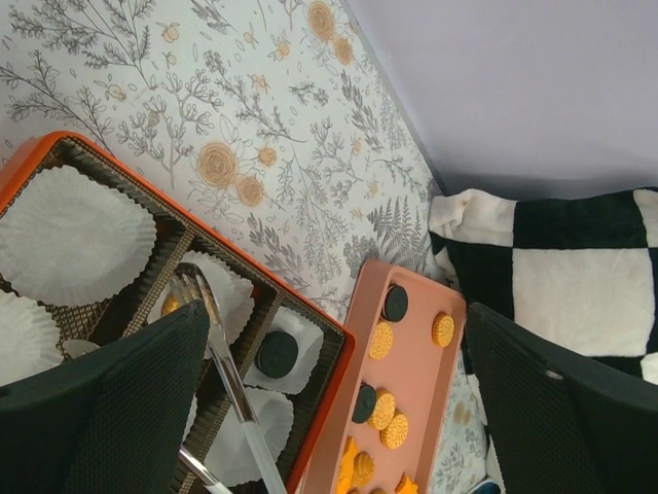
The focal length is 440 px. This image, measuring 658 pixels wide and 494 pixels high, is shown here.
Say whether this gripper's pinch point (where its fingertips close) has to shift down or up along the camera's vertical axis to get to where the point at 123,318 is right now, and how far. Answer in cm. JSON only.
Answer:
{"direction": "down", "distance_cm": 2.9}

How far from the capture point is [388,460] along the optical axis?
580 mm

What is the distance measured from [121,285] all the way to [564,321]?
0.512 m

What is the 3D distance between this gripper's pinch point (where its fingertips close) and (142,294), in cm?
20.8

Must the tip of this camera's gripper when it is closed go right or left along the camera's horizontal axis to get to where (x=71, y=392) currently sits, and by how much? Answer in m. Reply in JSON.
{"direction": "left", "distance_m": 0.047}

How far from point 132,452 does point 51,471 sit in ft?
0.090

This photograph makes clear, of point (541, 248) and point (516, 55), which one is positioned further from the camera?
point (541, 248)

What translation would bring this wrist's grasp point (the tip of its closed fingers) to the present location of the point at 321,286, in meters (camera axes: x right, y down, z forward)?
(-0.011, 0.024, 0.345)

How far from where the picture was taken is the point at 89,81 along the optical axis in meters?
0.314

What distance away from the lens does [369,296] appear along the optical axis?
1.697 feet

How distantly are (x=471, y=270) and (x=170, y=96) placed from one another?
448 millimetres

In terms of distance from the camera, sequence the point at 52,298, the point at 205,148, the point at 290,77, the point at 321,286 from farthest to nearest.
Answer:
the point at 321,286
the point at 290,77
the point at 205,148
the point at 52,298

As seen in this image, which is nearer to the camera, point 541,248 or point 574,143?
point 574,143

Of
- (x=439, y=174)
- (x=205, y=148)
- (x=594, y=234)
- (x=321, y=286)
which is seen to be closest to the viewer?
(x=205, y=148)

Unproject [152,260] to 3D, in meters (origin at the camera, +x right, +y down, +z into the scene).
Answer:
(-0.129, 0.010, 0.327)

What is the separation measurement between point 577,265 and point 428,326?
0.212 meters

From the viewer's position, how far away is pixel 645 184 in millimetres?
520

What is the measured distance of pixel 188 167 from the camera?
37.0 cm

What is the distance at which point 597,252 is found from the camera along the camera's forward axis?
0.522 m

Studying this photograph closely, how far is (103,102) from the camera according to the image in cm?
32.0

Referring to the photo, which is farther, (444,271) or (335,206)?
(444,271)

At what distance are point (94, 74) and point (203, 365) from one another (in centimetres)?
23.8

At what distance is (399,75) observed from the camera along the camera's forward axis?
555 millimetres

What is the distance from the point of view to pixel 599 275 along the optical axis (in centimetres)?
52.3

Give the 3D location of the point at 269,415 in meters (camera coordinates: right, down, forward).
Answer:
(-0.058, 0.165, 0.434)

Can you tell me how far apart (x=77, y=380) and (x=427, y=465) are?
2.131ft

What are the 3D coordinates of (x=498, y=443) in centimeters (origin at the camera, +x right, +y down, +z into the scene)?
(4.5, 5.3, 11.6)
